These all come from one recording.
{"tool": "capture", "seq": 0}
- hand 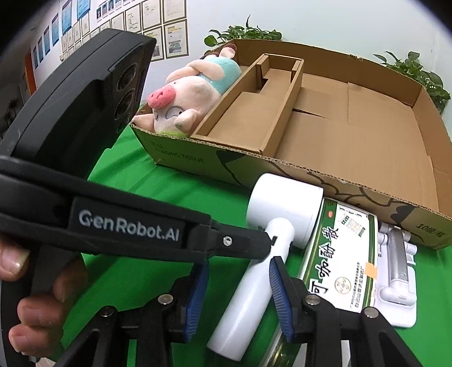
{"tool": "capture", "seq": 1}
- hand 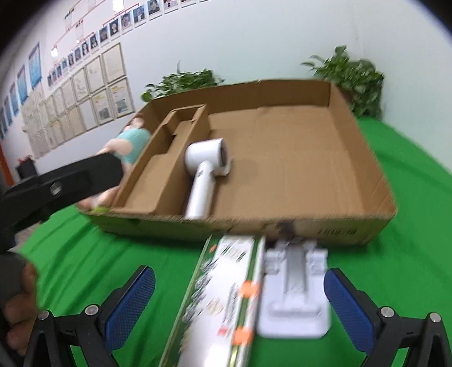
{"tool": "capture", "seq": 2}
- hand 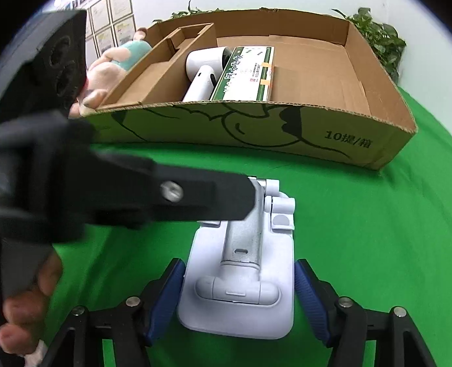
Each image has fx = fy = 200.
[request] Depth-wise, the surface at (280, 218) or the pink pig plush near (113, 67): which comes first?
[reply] The surface at (280, 218)
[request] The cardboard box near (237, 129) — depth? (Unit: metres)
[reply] Approx. 0.162 m
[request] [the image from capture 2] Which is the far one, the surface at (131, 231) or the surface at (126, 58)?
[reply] The surface at (126, 58)
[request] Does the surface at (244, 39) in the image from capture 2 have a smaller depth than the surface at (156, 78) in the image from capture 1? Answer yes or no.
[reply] Yes
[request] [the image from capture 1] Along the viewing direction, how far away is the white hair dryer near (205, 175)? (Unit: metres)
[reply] Approx. 0.284 m
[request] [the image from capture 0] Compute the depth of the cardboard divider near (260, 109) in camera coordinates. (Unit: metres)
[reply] Approx. 0.250 m
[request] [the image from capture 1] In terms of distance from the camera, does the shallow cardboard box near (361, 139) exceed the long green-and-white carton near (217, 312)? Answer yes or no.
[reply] Yes
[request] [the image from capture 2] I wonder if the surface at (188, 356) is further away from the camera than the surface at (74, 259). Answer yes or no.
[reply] No
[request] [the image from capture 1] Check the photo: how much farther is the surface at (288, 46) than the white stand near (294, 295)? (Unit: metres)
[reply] Approx. 0.842 m
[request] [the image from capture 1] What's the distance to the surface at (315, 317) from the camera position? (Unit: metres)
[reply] Approx. 0.130 m
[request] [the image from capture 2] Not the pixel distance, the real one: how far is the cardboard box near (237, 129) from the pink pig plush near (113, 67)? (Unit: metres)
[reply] Approx. 0.210 m
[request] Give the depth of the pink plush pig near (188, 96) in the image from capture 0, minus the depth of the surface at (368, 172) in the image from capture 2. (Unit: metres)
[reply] 0.067 m
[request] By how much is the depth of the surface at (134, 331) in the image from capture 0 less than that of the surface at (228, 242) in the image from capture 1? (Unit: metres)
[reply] 0.143 m
